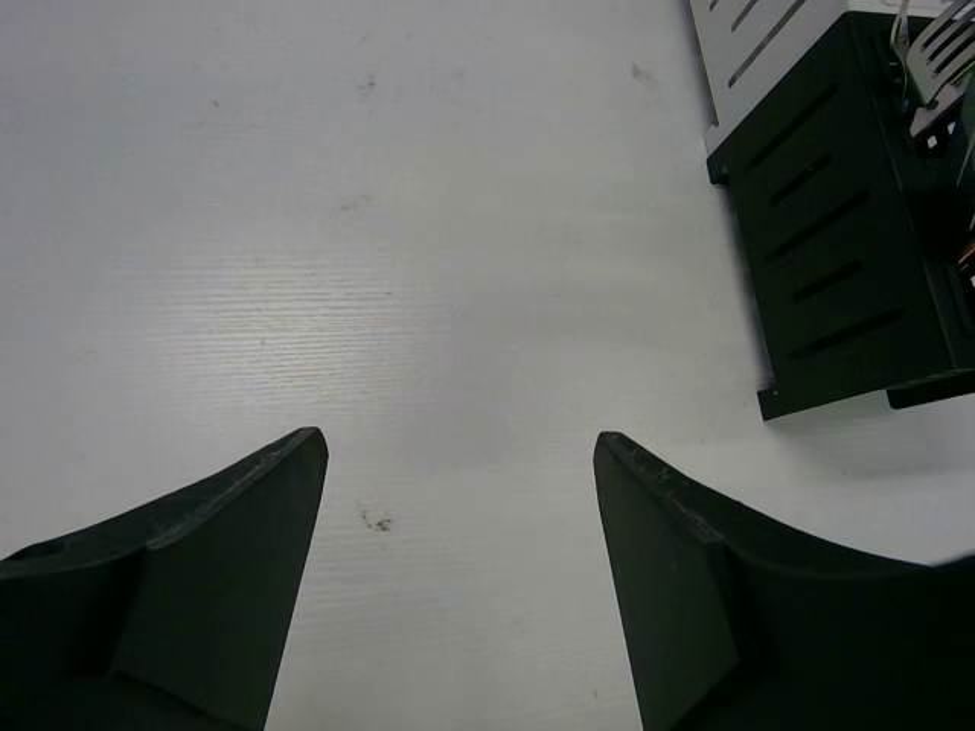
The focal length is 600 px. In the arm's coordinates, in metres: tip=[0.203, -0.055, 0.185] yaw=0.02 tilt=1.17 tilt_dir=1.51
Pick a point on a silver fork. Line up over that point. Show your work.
Silver fork: pixel (942, 52)
Going straight down, the gripper lands at: (403, 496)
Error right in the picture ~ 0.200 m
Error up in the picture ~ 0.171 m
Picture right, in the arm's axes = (cos(yaw), sin(yaw)) = (cos(0.02), sin(0.02)) = (1.000, 0.020)
Picture up, in the arm's axes = (-sin(yaw), cos(yaw)) = (-0.020, 1.000)
Move = error right * picture right + error up * picture up = 0.200 * (1.000, 0.020) + 0.171 * (-0.020, 1.000) = (0.197, 0.175) m
Goal = tip + move = (0.203, -0.055) + (0.197, 0.175) = (0.400, 0.120) m
Length of the move = sqrt(0.197**2 + 0.175**2) = 0.264 m
Lined up before the move (within 0.02 m)? 0.264 >= 0.02, so no
